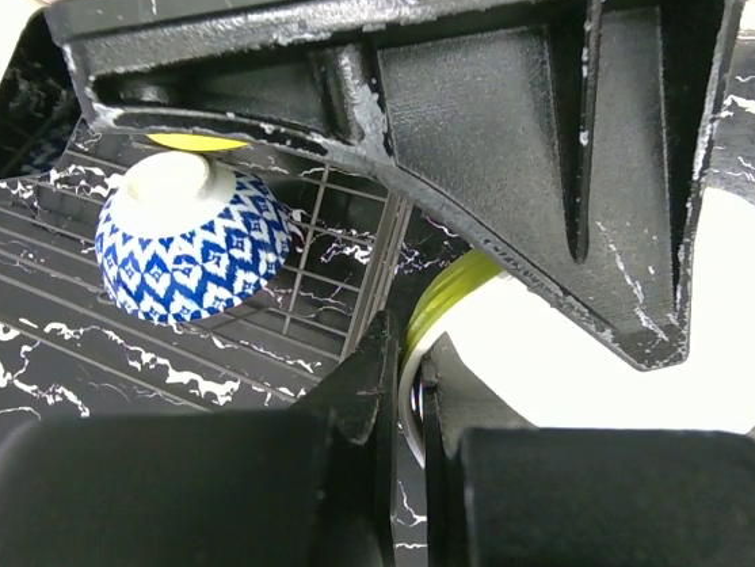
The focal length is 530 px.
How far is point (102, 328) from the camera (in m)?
0.43
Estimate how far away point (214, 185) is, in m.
0.29
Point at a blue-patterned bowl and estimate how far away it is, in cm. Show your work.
Pixel: (193, 236)
Edges: (102, 212), (273, 275)
Size in the image = sqrt((273 - 102)**2 + (275 - 212)**2) = 182 px
Physical size ~ 9.9 cm
Depth = focal length * physical size / size in the image = 530 * 9.9 / 182 = 28.8 cm
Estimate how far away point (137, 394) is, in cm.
41.7
